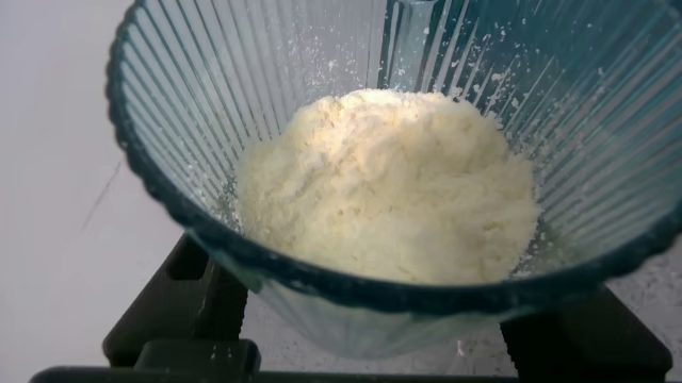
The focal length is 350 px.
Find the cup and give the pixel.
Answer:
[181,128]

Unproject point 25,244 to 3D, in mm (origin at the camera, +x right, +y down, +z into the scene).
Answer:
(-307, 54, 339)

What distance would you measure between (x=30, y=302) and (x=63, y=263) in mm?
64

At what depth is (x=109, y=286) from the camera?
1.230 feet

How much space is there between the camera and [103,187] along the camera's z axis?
1.090ft

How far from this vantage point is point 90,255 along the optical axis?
35.5 centimetres

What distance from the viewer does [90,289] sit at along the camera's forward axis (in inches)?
14.64

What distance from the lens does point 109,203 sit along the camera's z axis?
0.34 metres

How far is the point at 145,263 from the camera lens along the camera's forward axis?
0.37 meters

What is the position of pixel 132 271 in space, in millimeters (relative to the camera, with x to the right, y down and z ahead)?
(-220, 89, 373)

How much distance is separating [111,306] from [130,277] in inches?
1.85

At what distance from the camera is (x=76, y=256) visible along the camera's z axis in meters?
0.35

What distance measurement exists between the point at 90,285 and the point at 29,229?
82 mm

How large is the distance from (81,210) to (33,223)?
0.05m

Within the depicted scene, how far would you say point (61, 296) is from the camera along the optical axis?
0.37 metres
